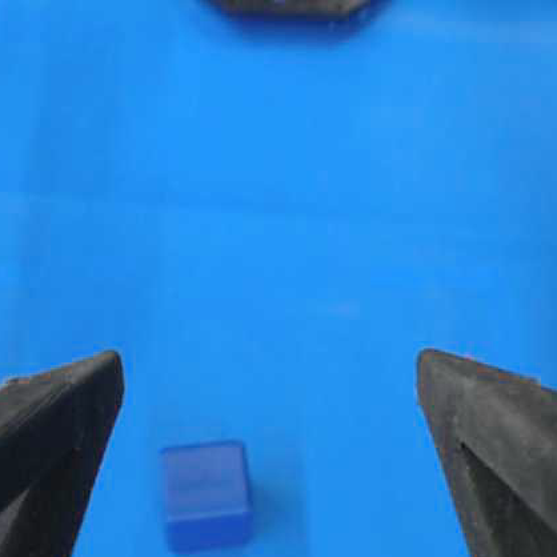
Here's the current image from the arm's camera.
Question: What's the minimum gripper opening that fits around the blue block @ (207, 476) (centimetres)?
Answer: ~3.9 cm

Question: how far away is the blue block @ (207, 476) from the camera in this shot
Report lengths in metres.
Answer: ~0.407 m

